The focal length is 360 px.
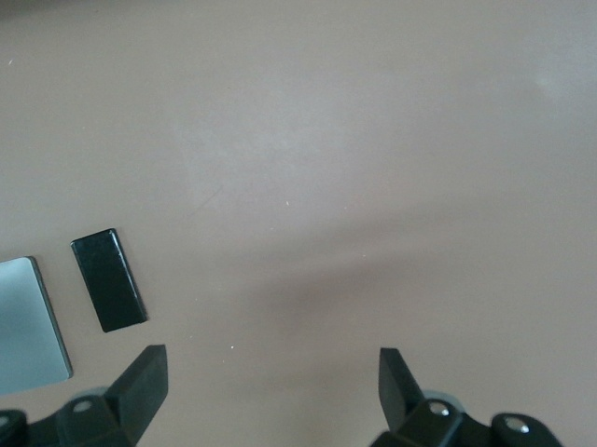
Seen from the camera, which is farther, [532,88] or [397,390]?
[532,88]

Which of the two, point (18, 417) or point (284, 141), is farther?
point (284, 141)

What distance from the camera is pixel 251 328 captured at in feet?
1.929

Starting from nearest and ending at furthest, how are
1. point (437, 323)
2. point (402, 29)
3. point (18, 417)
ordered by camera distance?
point (18, 417)
point (402, 29)
point (437, 323)

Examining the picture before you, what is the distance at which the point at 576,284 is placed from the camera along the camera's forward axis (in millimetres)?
572

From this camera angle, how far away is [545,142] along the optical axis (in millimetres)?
547

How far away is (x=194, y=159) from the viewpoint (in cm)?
56.0

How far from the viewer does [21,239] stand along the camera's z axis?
574 mm

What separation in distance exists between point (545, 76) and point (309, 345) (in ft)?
1.804

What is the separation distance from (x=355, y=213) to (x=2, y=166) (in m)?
0.559

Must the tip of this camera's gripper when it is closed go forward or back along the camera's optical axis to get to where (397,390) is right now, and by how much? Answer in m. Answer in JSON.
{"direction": "back", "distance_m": 0.045}

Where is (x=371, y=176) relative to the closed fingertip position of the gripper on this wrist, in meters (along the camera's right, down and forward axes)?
(0.120, -0.135, 0.394)

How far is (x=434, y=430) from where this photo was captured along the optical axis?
0.315ft

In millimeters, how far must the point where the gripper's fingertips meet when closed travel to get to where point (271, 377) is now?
471

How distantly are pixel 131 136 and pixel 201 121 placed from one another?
11.3cm

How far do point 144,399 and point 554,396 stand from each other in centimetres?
70.0

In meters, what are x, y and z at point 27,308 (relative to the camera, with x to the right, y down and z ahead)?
(-0.436, 0.134, 0.570)

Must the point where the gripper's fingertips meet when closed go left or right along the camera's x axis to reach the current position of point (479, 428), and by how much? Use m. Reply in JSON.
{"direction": "right", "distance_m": 0.063}

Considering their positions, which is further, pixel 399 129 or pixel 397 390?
pixel 399 129

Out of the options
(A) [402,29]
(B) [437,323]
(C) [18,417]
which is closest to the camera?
(C) [18,417]

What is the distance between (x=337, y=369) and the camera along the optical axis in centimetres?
59.0

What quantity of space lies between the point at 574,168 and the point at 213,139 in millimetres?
558

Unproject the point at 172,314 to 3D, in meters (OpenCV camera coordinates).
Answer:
(-0.209, 0.146, 0.585)

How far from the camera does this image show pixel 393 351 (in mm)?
138

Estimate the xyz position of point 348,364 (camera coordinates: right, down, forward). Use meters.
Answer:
(0.078, 0.229, 0.589)

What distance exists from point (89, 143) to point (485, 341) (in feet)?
2.310

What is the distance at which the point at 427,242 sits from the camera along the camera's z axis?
56.8 cm
